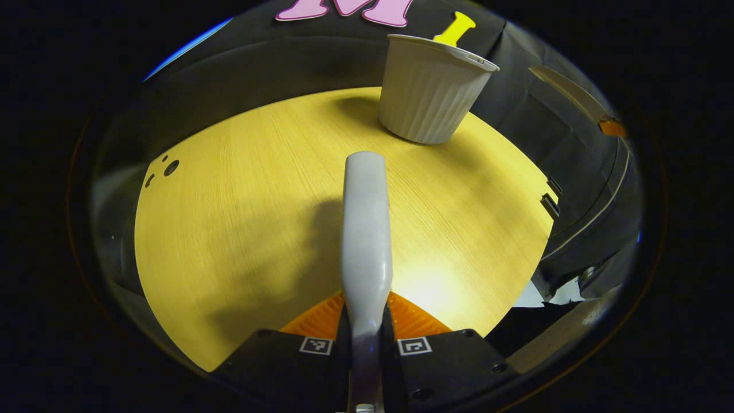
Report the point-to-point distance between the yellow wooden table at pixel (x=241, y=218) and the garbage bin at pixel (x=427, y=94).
About 32.5 cm apart.
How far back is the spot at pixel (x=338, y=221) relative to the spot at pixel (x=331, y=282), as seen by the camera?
It's 3.8 cm deeper.
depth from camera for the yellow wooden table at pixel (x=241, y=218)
Somewhere near 18.8 cm.
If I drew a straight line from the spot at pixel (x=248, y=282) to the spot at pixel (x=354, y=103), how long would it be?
roughly 44.7 cm
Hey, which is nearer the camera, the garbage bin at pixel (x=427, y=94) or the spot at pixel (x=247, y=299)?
That's the spot at pixel (x=247, y=299).
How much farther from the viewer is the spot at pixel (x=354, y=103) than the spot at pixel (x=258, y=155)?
Estimated 12.8 cm.
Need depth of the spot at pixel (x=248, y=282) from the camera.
15.5 cm, roughly.
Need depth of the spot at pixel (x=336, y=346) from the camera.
About 6.3 cm from the camera.
